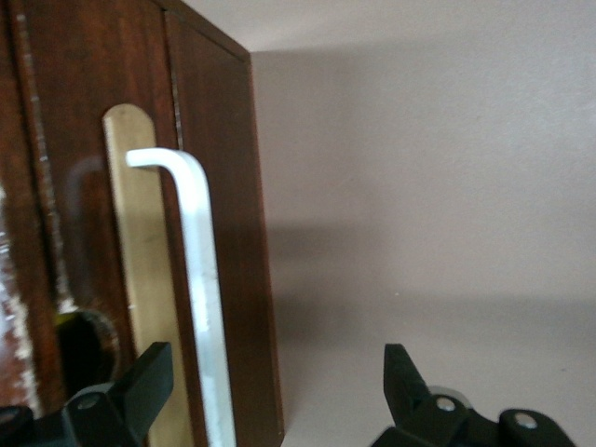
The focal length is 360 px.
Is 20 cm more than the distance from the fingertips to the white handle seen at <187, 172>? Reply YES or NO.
YES
